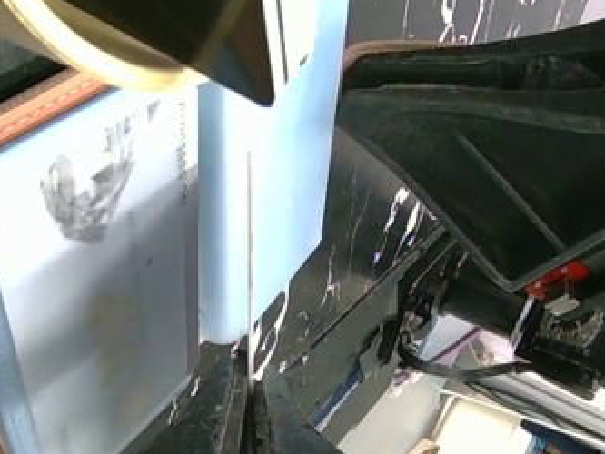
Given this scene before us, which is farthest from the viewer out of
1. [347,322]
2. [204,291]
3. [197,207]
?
[347,322]

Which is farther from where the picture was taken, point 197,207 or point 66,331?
point 197,207

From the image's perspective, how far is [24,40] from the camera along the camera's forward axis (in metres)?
0.069

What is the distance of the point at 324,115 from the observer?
0.209 metres

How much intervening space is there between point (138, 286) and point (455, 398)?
31.68 inches

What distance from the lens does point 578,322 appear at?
1.496ft

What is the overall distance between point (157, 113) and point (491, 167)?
4.45 inches

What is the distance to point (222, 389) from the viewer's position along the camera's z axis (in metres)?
0.122

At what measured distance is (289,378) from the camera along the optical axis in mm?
315

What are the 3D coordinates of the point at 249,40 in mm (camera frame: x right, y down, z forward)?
(-5, -19, 74)

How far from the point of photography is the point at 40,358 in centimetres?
13.7

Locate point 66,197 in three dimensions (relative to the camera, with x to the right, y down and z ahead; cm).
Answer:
(-4.2, -0.5, 12.6)

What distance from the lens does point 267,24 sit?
70 mm

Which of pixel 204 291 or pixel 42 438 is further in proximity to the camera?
pixel 204 291

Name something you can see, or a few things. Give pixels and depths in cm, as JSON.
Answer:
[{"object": "thin bluish pocket leaf", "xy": [264, 191], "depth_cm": 19.3}]

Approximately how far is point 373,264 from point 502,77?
158mm

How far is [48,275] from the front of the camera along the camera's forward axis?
0.129 m

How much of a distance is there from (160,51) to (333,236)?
21.0 cm
